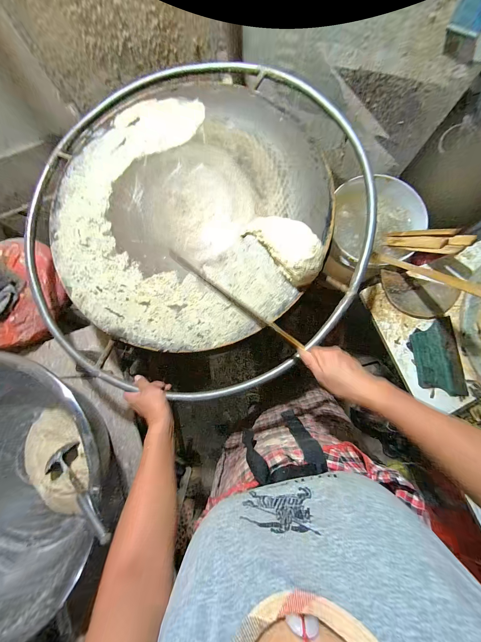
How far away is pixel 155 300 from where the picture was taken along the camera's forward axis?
496 millimetres

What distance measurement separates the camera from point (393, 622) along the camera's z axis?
0.484 feet

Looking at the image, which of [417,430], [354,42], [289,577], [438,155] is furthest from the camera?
[438,155]

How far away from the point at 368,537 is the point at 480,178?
1398mm

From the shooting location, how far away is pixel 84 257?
0.52 meters

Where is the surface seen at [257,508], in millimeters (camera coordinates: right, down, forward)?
(16, 186, 232)

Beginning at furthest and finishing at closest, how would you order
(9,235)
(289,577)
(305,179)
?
(9,235)
(305,179)
(289,577)

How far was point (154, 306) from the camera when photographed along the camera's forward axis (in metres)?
0.50

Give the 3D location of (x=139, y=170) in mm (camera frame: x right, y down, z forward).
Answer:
(-235, -352, 546)

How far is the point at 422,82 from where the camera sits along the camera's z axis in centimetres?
57.3

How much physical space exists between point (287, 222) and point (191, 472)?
4.065 ft

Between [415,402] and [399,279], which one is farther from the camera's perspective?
[399,279]

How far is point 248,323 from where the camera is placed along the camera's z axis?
0.47 m

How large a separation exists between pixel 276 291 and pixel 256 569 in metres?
0.40

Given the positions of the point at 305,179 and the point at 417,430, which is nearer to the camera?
the point at 417,430

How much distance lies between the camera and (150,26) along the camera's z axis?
0.61 m

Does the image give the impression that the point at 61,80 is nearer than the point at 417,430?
No

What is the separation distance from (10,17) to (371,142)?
3.039 feet

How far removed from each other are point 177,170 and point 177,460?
124.4cm

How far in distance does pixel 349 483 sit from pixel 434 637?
96 millimetres

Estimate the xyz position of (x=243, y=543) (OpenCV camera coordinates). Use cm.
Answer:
(0.3, 19.7, 20.7)

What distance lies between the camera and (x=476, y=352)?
1.958 feet

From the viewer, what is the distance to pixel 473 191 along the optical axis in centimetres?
99.5
